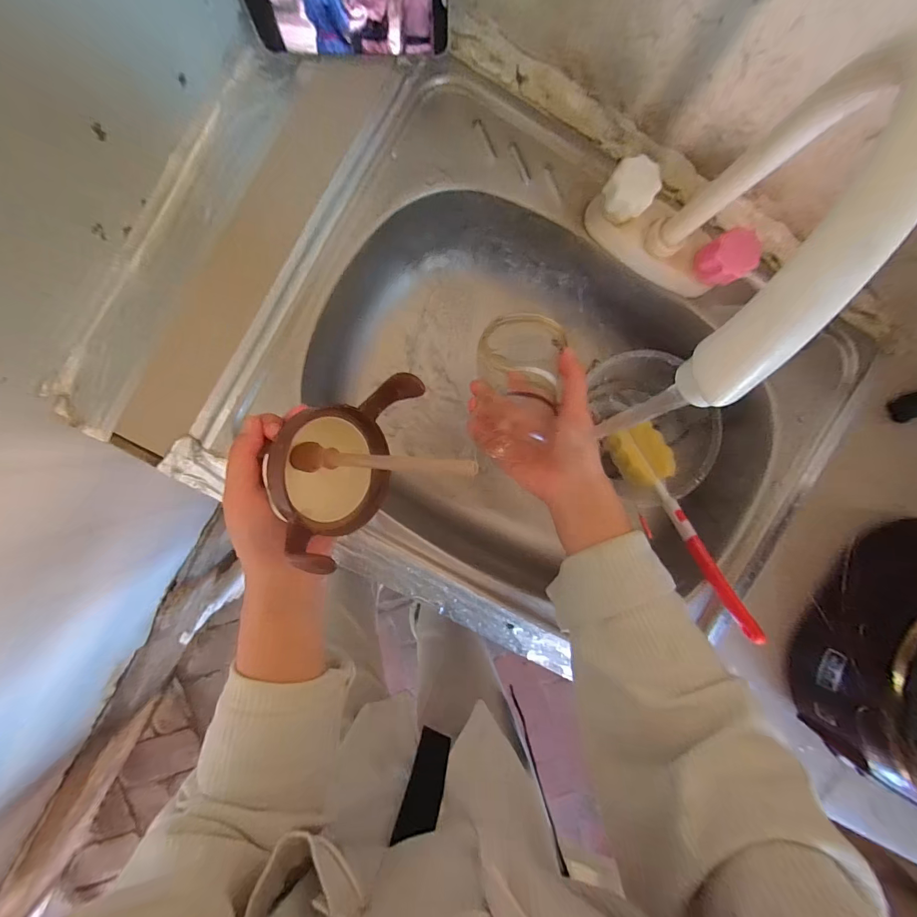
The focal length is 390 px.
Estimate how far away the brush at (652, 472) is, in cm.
40.6
